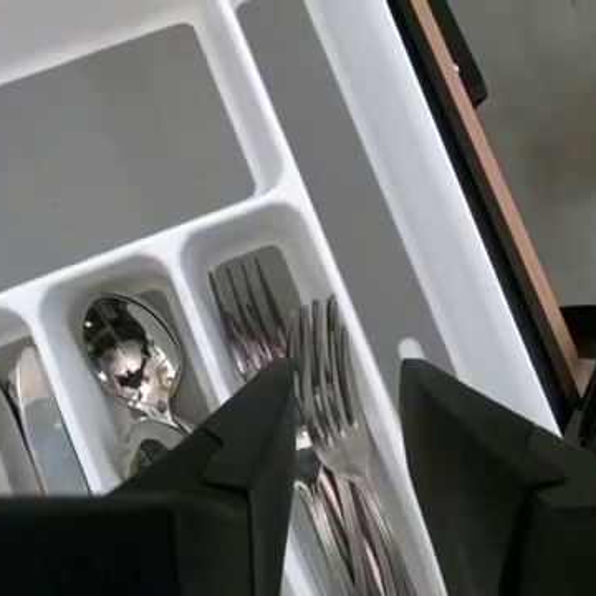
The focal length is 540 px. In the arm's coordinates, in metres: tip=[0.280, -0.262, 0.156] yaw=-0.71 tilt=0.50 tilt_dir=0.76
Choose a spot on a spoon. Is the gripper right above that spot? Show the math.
Spoon: at (128, 358)
Spot straight below the gripper: (301, 378)
Gap right in the picture: about -0.076 m
Gap up in the picture: about 0.009 m
Picture right, in the arm's axes = (cos(yaw), sin(yaw)) = (cos(-0.71), sin(-0.71)) = (0.758, -0.652)
Picture up, in the arm's axes = (-sin(yaw), cos(yaw)) = (0.652, 0.758)
Move = gap right * picture right + gap up * picture up = -0.076 * (0.758, -0.652) + 0.009 * (0.652, 0.758) = (-0.052, 0.056) m
Goal = tip + move = (0.280, -0.262) + (-0.052, 0.056) = (0.228, -0.206) m
Length of the move = sqrt((-0.052)^2 + 0.056^2) = 0.076 m
Lined up (within 0.02 m)? 0.076 >= 0.02, so no
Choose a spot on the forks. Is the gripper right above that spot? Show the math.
Forks: at (325, 358)
Spot straight below the gripper: (301, 378)
Gap right in the picture: about 0.009 m
Gap up in the picture: about 0.010 m
Picture right, in the arm's axes = (cos(yaw), sin(yaw)) = (cos(-0.71), sin(-0.71)) = (0.758, -0.652)
Picture up, in the arm's axes = (-sin(yaw), cos(yaw)) = (0.652, 0.758)
Move = gap right * picture right + gap up * picture up = 0.009 * (0.758, -0.652) + 0.010 * (0.652, 0.758) = (0.013, 0.002) m
Goal = tip + move = (0.280, -0.262) + (0.013, 0.002) = (0.293, -0.260) m
Length of the move = sqrt(0.013^2 + 0.002^2) = 0.013 m
Lined up (within 0.02 m)? 0.013 < 0.02, so yes
